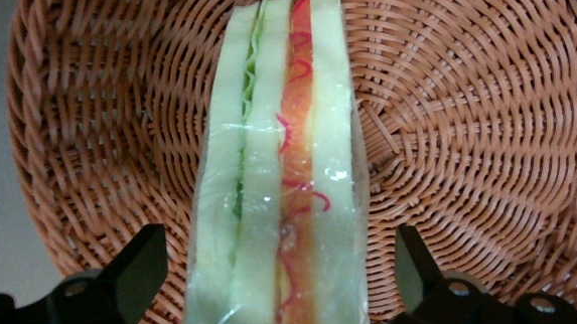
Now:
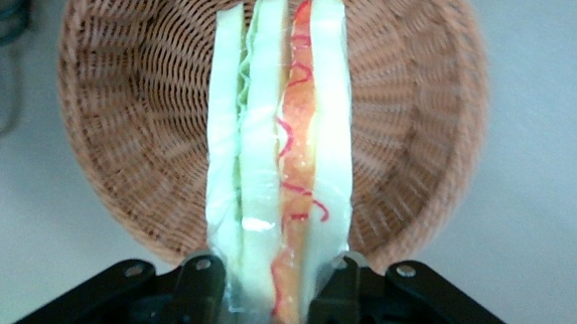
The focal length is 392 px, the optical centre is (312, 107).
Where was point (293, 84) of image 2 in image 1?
moved
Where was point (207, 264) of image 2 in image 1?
on the gripper
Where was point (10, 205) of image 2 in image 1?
out of view
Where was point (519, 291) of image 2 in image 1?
out of view
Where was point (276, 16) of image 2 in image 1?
moved
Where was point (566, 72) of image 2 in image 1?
out of view
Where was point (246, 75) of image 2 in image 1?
moved
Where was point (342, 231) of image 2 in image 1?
moved
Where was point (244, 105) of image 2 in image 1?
moved
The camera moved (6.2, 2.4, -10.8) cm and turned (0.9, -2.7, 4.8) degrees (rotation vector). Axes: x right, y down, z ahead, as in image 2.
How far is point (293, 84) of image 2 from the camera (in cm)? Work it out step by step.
Match in image 1: it moved, so can't triangulate
Depth ≈ 12.0 cm
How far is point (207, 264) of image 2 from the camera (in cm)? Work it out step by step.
Match in image 1: it moves with the camera, so can't triangulate
Depth ≈ 11.5 cm
